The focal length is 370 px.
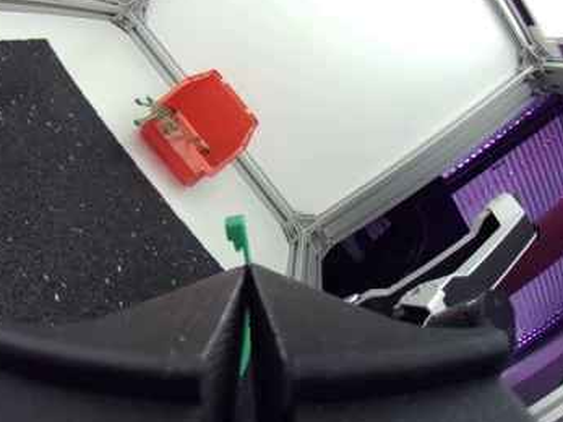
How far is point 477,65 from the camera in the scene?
0.739m

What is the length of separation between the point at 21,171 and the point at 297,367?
36.5 cm

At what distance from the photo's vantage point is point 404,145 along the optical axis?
831 millimetres

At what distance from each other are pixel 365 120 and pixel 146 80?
0.496 m

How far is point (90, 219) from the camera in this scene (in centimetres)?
35.2

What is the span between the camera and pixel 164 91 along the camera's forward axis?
0.743 meters

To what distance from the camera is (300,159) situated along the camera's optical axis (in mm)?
866

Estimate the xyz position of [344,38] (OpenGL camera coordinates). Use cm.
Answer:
(14.8, 38.0, -74.7)

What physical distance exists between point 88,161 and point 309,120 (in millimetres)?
546

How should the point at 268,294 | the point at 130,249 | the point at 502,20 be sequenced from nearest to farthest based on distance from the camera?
the point at 268,294 → the point at 130,249 → the point at 502,20

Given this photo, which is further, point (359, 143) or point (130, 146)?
point (359, 143)

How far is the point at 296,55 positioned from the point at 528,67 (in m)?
0.574

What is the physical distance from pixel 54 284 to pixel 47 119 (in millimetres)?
211

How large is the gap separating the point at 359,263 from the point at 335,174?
0.701 meters

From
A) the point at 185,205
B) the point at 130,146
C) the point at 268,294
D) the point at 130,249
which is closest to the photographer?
the point at 268,294

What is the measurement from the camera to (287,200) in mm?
908

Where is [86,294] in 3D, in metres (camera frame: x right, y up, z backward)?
(-0.176, -0.081, -0.299)

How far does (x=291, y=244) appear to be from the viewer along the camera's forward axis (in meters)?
0.865

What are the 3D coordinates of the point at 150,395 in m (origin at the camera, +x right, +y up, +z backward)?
(-0.015, -0.022, -0.037)

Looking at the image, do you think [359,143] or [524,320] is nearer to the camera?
[359,143]

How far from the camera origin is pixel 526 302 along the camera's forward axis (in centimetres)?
292.3

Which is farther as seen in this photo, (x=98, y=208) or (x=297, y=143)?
(x=297, y=143)

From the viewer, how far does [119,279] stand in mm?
346
